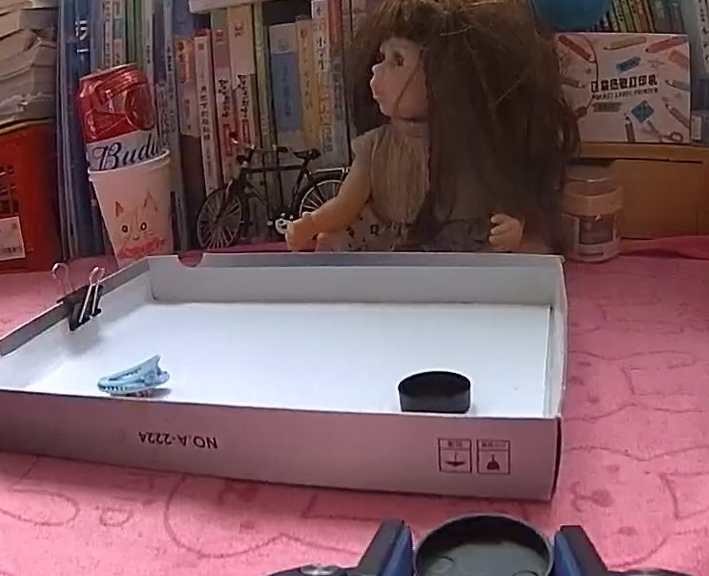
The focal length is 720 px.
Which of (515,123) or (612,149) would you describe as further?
(612,149)

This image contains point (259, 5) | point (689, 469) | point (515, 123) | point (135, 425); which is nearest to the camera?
point (689, 469)

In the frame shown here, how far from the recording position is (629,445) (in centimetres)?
28.6

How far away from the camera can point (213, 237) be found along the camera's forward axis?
0.68 m

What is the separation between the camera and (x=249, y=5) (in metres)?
0.65

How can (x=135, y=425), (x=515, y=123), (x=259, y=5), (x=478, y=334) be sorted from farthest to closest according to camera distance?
(x=259, y=5) → (x=515, y=123) → (x=478, y=334) → (x=135, y=425)

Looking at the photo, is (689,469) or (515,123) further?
(515,123)

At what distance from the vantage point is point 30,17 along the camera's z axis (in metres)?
0.64

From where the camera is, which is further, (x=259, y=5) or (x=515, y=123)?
(x=259, y=5)

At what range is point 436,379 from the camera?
33.7 cm

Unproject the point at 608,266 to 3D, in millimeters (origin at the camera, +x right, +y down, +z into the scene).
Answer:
(198, -19, 540)

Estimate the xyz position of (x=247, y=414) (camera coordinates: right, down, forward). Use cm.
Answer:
(-4.2, 4.8, 27.3)

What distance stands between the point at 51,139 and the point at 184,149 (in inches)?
5.77

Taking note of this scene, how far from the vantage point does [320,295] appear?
0.49 meters

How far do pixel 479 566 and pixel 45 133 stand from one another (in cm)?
67.4

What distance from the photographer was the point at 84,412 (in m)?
0.29

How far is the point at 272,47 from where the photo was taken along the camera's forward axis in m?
0.67

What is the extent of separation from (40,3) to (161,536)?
593 millimetres

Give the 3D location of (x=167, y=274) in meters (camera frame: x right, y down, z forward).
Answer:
(-0.141, -0.012, 0.527)

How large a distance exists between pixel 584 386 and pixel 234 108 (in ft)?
1.52

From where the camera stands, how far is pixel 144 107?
61.1 cm

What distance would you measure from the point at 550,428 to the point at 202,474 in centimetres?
14.4

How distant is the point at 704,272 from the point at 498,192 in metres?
0.18
